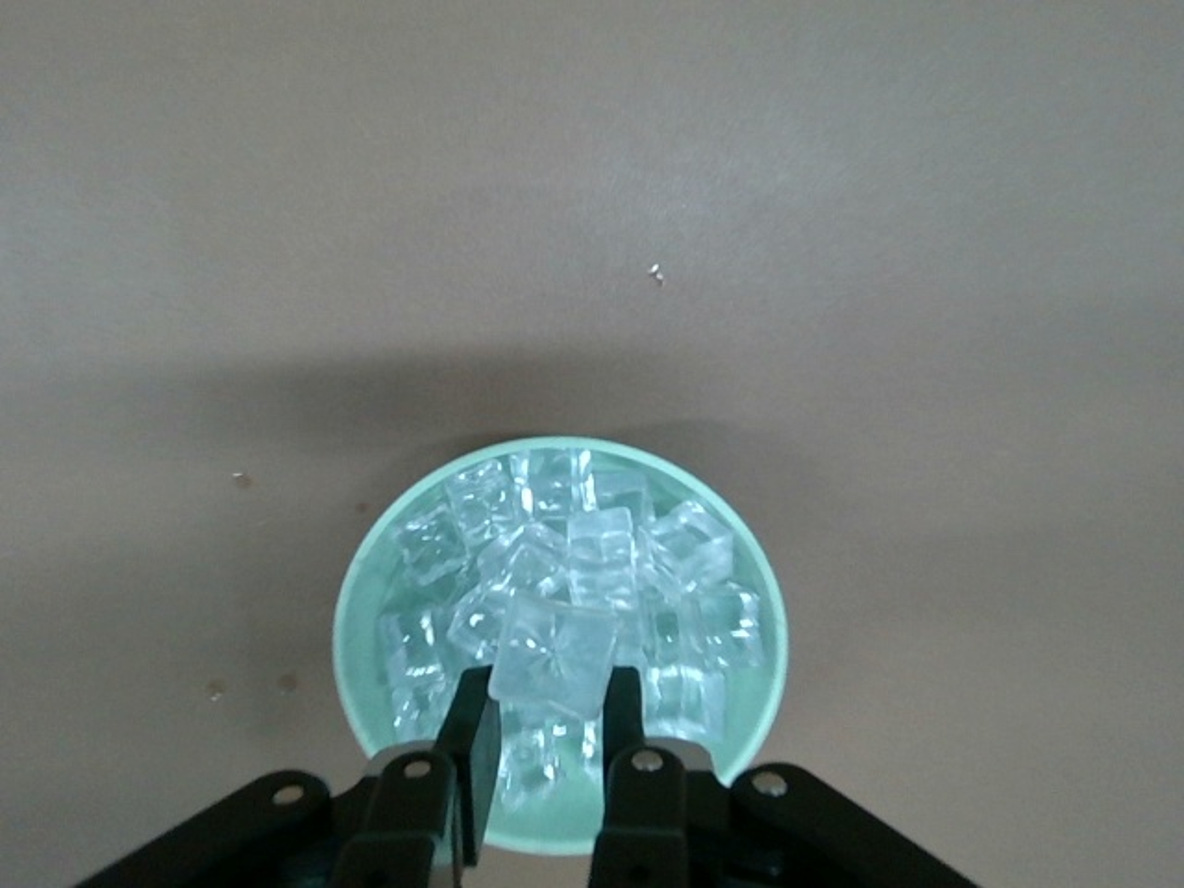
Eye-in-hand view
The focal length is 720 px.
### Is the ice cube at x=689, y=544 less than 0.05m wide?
yep

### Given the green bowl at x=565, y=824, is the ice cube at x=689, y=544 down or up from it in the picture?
up

